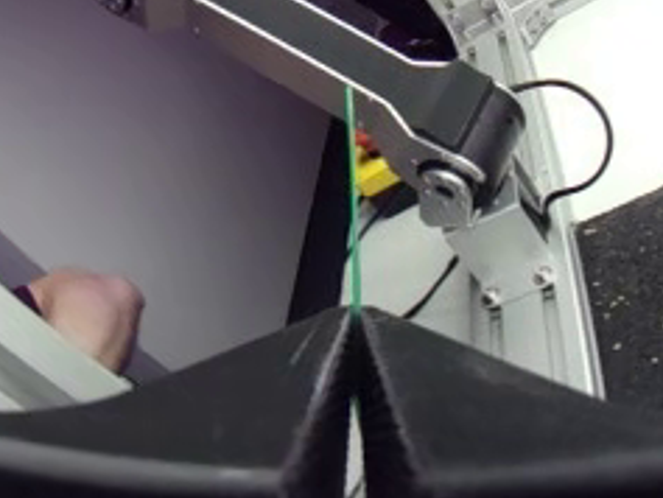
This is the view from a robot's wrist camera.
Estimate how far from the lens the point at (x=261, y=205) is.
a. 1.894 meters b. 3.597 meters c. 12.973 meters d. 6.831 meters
a
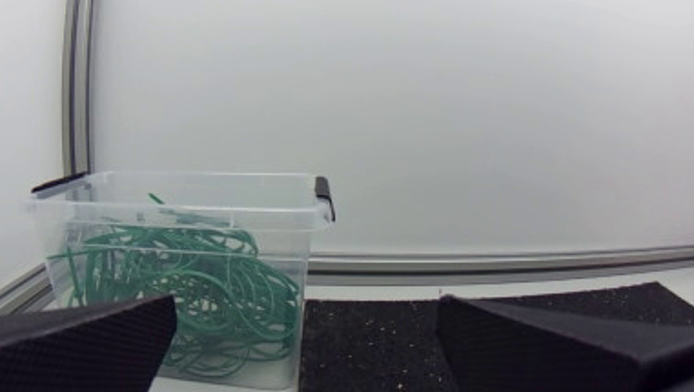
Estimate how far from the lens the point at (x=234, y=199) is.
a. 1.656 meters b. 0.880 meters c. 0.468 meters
c
